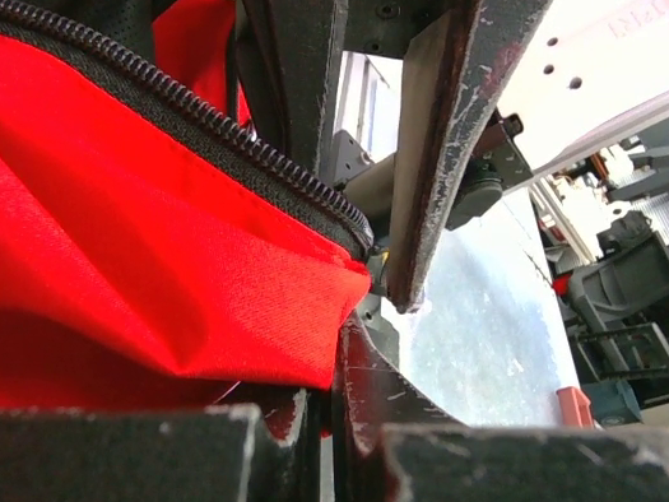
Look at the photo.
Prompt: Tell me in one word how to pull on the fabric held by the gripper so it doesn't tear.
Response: Gently

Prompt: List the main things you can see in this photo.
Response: Red fabric with a dark zipper, scuffed black gripper parts, a pale work surface, and a black chair in the background.

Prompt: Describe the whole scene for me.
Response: A close-up wrist view shows worn black gripper parts up against a piece of bright material with a fastener along its edge. Behind them is a pale, smooth surface, tilted in the frame. Further back on the right is a cluttered room with some dark furniture.

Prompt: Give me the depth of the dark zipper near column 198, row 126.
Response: approx. 10.1 centimetres

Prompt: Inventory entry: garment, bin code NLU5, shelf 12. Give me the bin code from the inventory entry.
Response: NLU5

